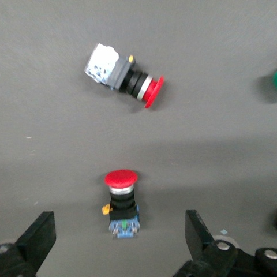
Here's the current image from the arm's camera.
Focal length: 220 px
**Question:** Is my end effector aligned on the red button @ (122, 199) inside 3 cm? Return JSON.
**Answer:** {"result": true}

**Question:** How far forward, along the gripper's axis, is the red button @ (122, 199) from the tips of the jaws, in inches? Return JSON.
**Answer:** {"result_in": 3.6}

